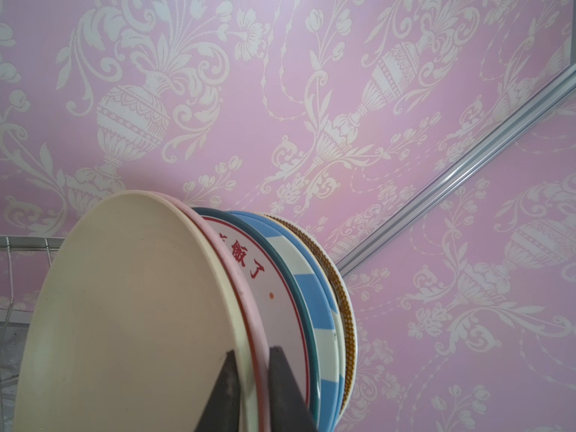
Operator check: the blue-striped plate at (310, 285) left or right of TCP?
right

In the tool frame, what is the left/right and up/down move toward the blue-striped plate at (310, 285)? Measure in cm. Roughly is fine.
4 right and 3 down

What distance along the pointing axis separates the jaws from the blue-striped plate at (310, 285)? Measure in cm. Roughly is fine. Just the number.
8

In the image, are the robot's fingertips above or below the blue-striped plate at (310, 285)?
below

